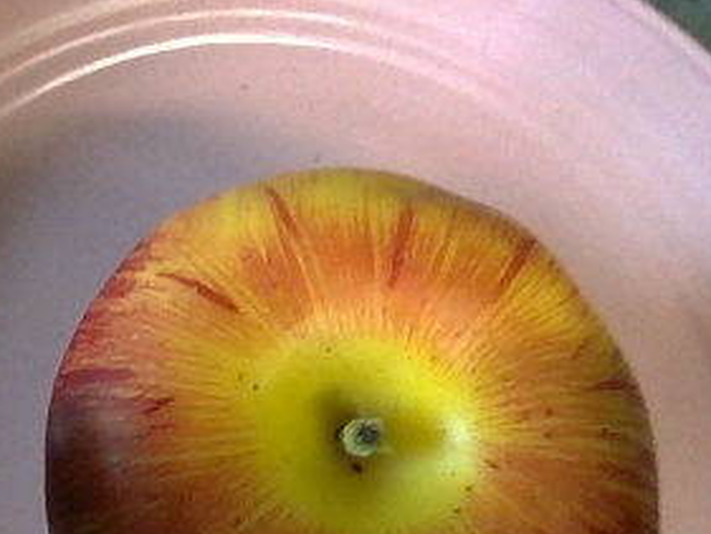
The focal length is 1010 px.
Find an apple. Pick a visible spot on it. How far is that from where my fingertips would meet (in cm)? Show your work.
Where the fingertips would meet: at (343, 384), depth ≈ 10.2 cm
Apple: at (352, 522), depth ≈ 9.5 cm
Forward = object depth - fingertip depth = 9.5 - 10.2 = -0.7 cm
Right of the fingertips ≈ 0.0 cm
Down from the fingertips ≈ 1.2 cm
Distance = √(forward² + right² + down²) = √((-0.7)² + 0.0² + 1.2²) = 1.4 cm
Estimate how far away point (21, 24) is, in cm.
17.1
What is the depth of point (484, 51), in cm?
18.8
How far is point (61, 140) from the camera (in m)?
0.174
